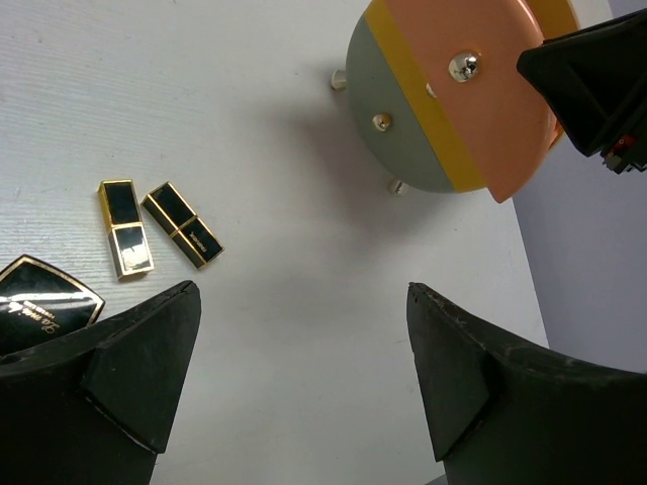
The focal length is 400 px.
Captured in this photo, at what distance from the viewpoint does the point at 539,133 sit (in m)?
0.296

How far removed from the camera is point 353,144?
499mm

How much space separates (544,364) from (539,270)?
753 mm

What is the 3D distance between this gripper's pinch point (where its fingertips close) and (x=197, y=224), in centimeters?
21.0

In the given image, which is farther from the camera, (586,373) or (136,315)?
(136,315)

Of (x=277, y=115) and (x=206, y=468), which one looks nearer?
(x=206, y=468)

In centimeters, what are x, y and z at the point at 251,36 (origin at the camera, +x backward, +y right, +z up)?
(-44.6, -7.3, 23.7)

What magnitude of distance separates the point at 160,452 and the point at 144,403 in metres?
0.022

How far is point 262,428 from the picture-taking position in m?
0.345

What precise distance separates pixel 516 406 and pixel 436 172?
15.87 inches

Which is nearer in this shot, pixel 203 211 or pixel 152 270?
pixel 152 270

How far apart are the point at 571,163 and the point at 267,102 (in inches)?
22.11

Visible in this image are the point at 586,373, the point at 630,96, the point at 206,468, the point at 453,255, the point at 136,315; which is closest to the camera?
the point at 586,373

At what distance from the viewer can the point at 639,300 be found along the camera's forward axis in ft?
2.005

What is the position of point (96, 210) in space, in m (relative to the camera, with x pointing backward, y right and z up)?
(-0.311, -0.173, 0.028)

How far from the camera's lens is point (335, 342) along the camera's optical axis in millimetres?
411

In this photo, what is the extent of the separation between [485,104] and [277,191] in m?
0.211

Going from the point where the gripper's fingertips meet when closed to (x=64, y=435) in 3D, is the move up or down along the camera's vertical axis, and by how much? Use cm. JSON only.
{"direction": "down", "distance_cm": 1.8}

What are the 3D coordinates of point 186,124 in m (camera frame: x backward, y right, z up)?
(-0.374, -0.122, 0.115)

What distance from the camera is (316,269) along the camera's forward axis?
420 mm

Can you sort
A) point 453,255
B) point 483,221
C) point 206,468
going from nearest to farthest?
1. point 206,468
2. point 453,255
3. point 483,221

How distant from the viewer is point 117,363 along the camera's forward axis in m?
0.090

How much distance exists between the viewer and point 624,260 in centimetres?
62.6

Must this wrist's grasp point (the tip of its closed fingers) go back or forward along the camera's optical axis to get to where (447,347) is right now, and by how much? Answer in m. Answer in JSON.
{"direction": "back", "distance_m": 0.048}

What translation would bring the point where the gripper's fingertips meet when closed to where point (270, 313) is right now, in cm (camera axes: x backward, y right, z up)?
(-22.7, -3.8, -4.7)

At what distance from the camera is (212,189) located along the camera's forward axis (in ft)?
1.225

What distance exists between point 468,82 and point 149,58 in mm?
286
